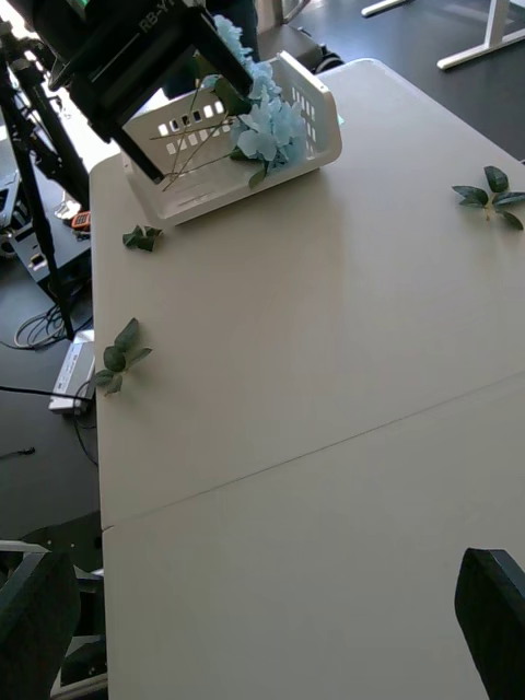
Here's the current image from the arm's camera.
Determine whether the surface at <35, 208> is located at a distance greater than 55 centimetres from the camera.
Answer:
Yes.
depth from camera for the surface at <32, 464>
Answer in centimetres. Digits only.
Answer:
142.0
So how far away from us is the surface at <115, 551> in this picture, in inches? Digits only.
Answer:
18.3
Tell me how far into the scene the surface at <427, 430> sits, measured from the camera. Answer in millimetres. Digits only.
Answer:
461
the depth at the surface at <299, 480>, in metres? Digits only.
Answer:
0.463
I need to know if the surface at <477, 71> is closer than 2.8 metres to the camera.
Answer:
Yes.
